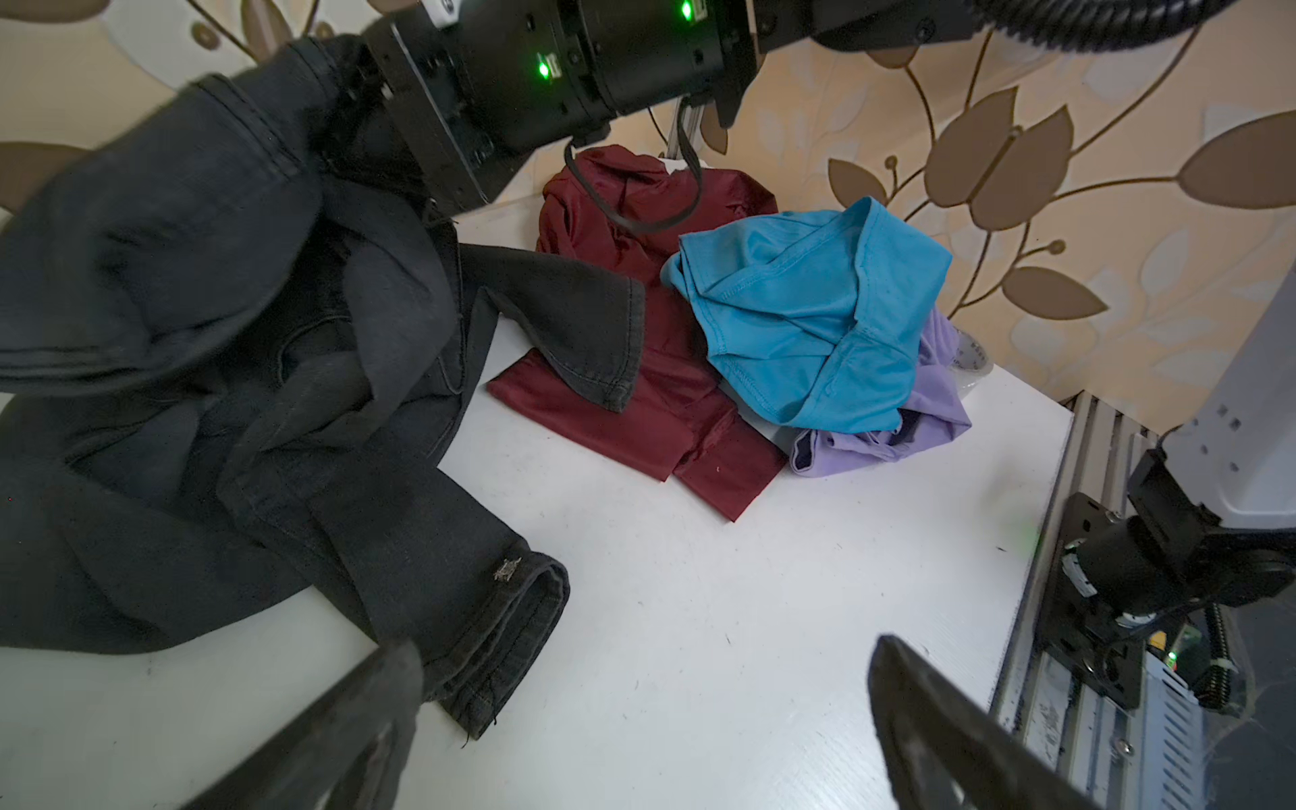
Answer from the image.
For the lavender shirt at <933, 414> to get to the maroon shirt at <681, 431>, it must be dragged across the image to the left.
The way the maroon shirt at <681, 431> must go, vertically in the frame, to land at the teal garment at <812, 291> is up.
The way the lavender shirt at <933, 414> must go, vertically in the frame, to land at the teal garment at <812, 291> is up.
